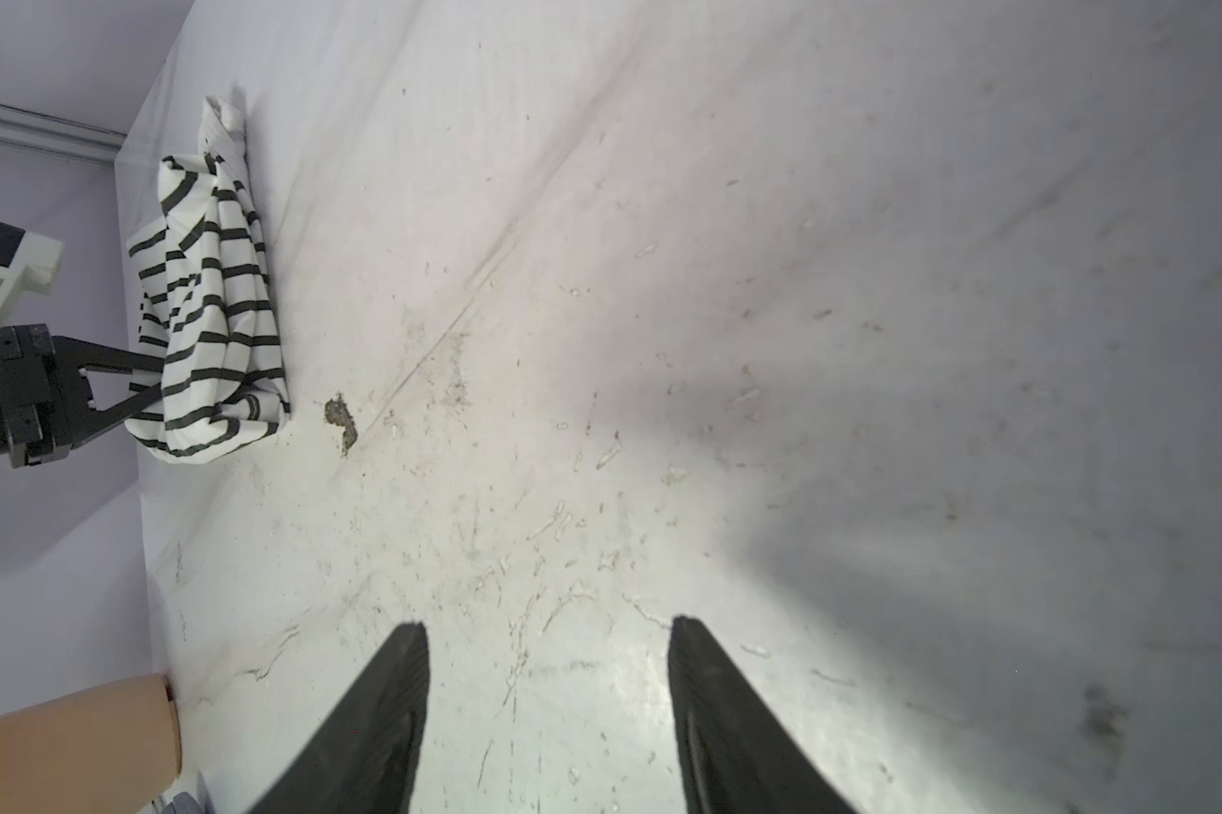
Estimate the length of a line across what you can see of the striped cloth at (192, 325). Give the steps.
Real size ≈ 17.6 cm
Opposite edges: (166, 157), (214, 457)
Apparent size = √((214 − 166)² + (457 − 157)²) = 304 px
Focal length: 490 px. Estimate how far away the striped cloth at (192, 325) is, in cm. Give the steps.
Distance from the camera = focal length × real size / apparent size = 490 × 17.6 / 304 = 28.4 cm
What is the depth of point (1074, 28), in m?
0.071
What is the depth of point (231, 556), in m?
0.347
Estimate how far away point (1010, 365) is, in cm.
7.8
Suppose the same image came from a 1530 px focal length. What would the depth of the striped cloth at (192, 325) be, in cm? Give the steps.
Distance from the camera = focal length × real size / apparent size = 1530 × 17.6 / 304 = 88.6 cm
